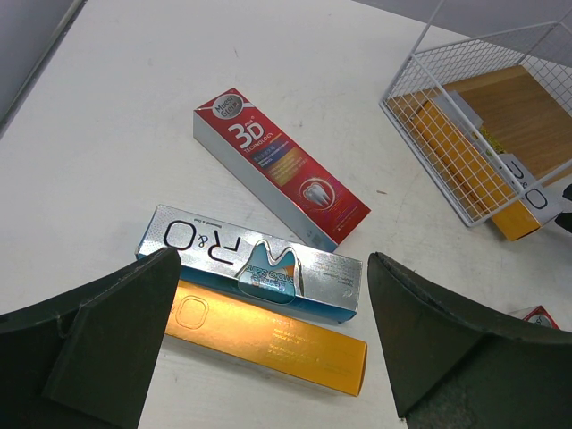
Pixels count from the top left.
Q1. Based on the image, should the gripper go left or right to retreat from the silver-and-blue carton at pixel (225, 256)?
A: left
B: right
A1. B

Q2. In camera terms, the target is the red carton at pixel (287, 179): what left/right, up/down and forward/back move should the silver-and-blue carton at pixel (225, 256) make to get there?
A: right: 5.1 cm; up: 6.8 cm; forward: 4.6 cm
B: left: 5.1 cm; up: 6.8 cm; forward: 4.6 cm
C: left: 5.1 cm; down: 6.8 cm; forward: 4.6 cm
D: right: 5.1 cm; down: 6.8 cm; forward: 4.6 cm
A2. A

